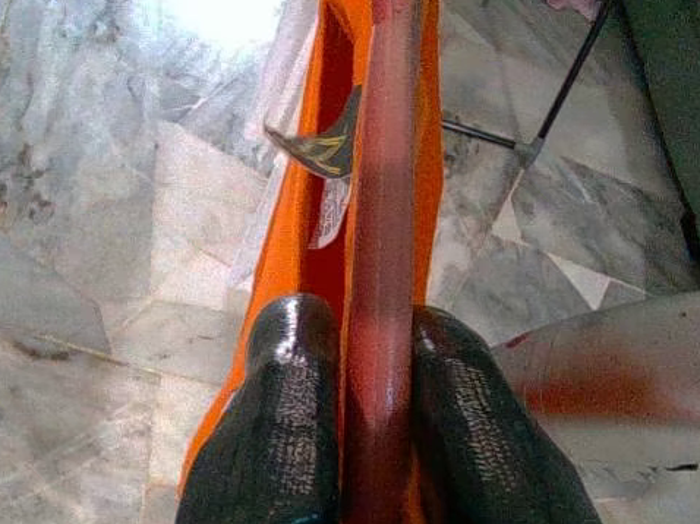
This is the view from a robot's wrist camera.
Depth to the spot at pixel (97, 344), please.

817 millimeters

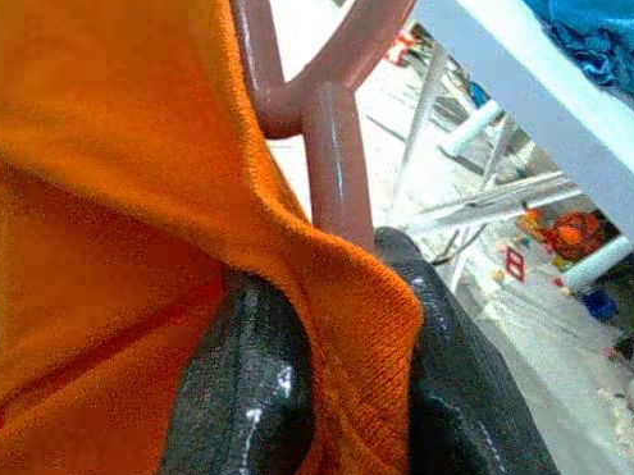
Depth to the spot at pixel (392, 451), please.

58 millimeters

